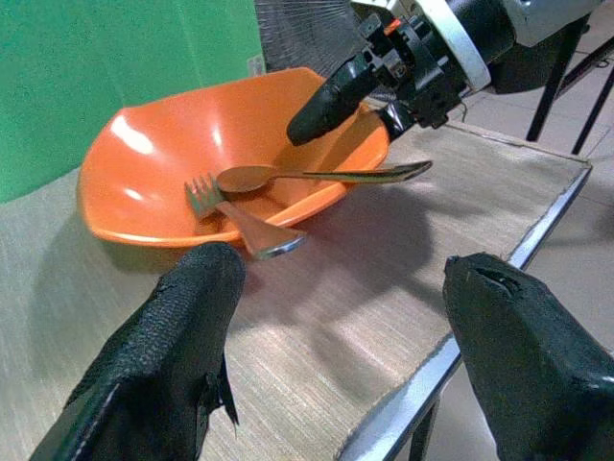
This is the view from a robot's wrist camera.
- How far is the point at (x=325, y=400) to the point at (x=174, y=171), in m?
- Around 0.216 metres
- For this photo, is the point at (x=174, y=171) or the point at (x=54, y=350) closer to the camera?
- The point at (x=54, y=350)
- Which object, the point at (x=13, y=267) or the point at (x=208, y=84), has more distance to the camera?
- The point at (x=208, y=84)
- How far is the point at (x=450, y=206) from me, looking through this camera, in m?
- Around 0.279 metres
